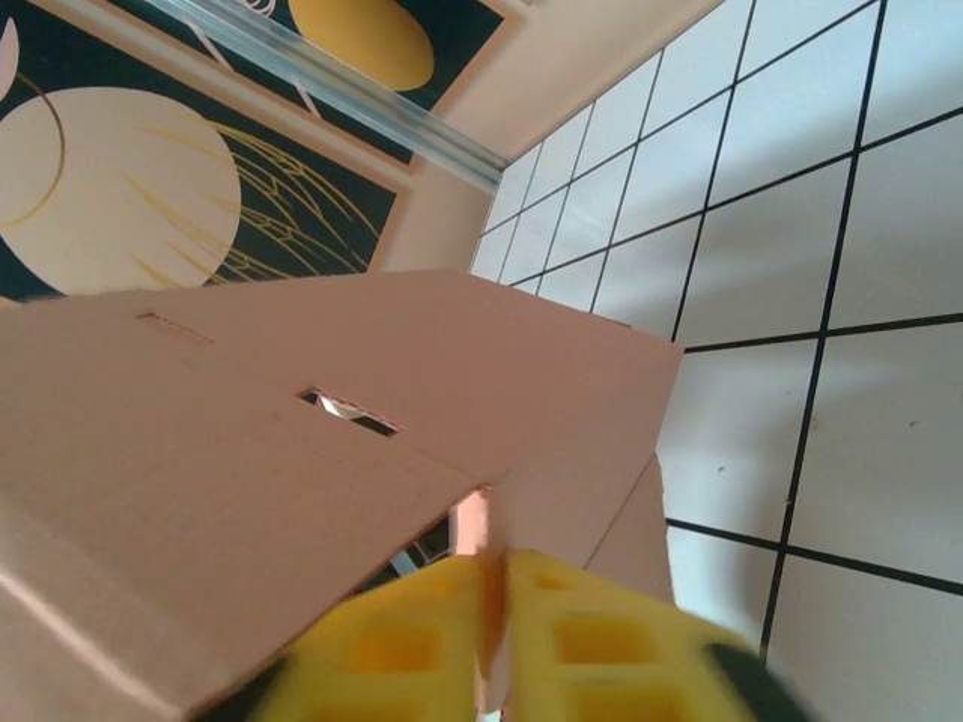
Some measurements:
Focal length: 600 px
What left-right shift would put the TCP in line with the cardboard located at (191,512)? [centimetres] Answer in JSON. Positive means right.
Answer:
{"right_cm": -3.7}
